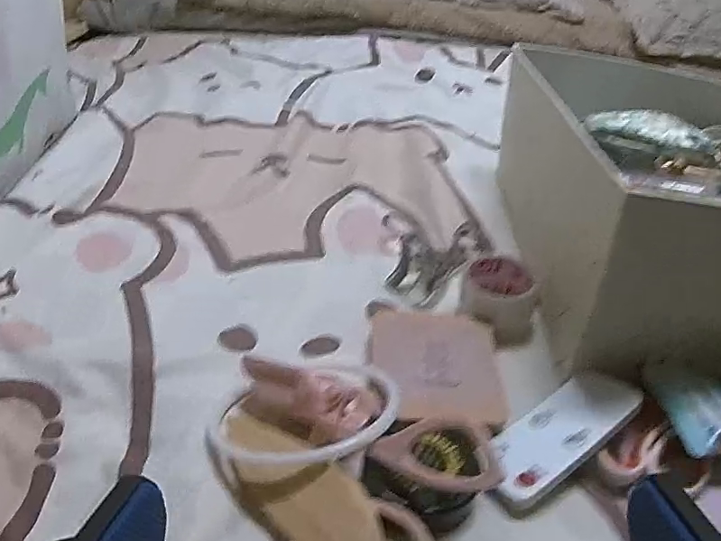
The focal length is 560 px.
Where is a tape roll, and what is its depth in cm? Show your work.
Position in the image: (499, 291)
Edge pixels: (461, 299), (537, 299)
Size in pixels = 537 - 461 = 76 px
True size ≈ 4.1 cm
Distance = focal length * true size / size in pixels = 560 * 4.1 / 76 = 30.2 cm
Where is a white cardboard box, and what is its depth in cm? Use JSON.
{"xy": [645, 275], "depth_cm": 22.8}
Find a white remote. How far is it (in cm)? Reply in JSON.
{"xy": [540, 450], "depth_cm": 23.0}
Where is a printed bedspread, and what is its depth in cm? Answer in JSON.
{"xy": [234, 192], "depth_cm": 39.8}
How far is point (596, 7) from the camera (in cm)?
85.4
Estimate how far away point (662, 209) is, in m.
0.206
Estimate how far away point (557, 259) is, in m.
0.297
